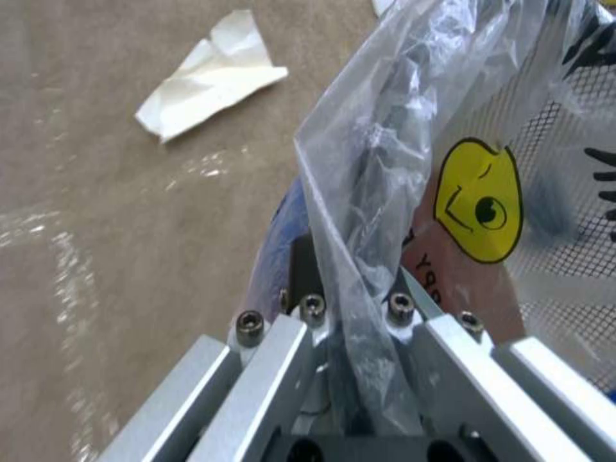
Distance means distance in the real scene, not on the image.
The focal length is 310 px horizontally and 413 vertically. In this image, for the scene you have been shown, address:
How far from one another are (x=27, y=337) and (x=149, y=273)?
14.0 cm

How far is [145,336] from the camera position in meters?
0.40

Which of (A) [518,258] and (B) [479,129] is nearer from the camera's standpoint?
(B) [479,129]

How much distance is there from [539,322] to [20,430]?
493 mm

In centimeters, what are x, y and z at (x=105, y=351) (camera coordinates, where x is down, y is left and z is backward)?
(11.3, 24.7, -38.3)

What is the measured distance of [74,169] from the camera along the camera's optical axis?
0.46 m

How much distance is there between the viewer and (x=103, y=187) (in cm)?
46.0

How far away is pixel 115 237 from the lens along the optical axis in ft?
1.44

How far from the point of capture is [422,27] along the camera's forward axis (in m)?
0.12

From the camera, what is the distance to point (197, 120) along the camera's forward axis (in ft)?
1.67

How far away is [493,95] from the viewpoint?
156 mm

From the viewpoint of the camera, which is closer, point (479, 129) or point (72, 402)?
point (479, 129)

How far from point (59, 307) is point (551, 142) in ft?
1.65

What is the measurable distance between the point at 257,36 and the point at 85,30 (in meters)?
0.31

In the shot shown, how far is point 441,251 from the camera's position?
0.682ft

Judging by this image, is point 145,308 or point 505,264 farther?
point 145,308

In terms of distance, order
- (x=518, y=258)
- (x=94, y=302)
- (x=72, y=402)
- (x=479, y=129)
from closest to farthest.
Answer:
(x=479, y=129), (x=518, y=258), (x=72, y=402), (x=94, y=302)

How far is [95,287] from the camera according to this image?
40.8 cm

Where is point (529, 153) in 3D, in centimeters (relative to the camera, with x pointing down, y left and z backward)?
(-3.1, -12.0, -16.7)

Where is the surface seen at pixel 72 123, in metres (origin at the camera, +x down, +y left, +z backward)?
(-0.124, 0.365, -0.487)

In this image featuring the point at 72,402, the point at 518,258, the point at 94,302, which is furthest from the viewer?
the point at 94,302

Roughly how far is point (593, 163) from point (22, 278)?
55.7cm

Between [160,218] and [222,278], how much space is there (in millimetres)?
116
